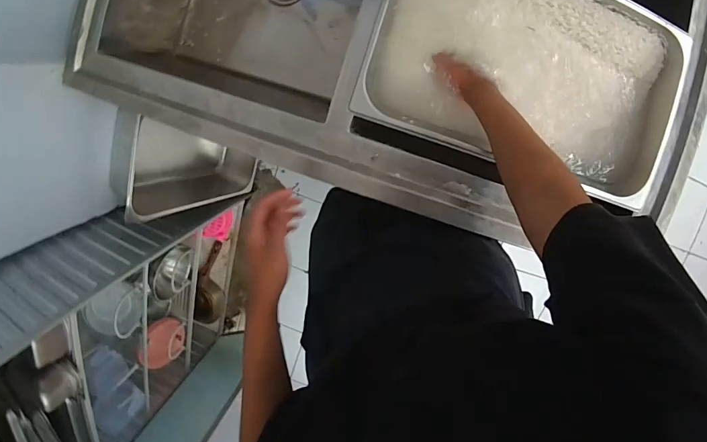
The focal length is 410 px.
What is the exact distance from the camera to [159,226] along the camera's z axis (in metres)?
1.105

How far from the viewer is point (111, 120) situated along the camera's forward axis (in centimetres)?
89.6

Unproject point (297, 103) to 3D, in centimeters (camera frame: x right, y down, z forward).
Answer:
(-12.2, -25.1, 86.0)

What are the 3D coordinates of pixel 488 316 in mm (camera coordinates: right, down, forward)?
(182, 135, 532)

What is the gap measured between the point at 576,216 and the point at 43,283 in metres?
0.952

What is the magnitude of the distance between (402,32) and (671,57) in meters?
0.488

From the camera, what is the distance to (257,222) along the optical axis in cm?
54.3

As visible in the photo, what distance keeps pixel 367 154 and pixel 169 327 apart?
106.7cm

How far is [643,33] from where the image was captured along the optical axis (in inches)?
20.29

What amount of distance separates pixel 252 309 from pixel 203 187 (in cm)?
88.3

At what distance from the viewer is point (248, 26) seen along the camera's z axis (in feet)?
3.418

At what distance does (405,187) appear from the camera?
633 mm

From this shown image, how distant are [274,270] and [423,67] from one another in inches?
15.74

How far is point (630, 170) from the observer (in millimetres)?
626

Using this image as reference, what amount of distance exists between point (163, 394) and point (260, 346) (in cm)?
104.0

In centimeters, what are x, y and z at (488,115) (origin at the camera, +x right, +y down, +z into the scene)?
(19.4, -14.7, 55.3)

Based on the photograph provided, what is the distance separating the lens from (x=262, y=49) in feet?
3.447

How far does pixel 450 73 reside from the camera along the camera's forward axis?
63.2 cm

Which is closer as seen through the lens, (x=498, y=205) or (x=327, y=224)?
(x=498, y=205)
